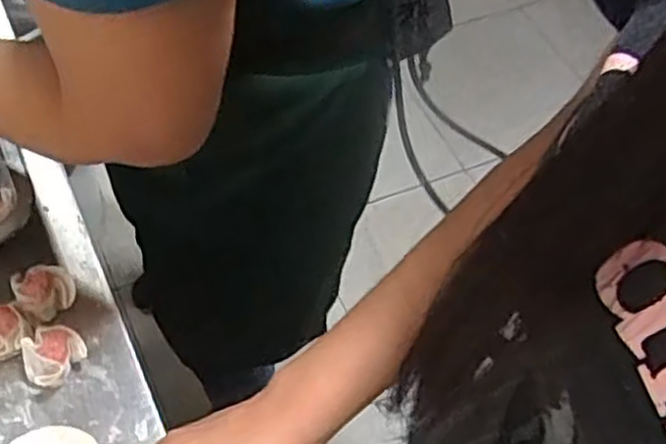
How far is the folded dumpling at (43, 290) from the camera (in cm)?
54.3
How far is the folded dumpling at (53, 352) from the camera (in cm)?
51.9
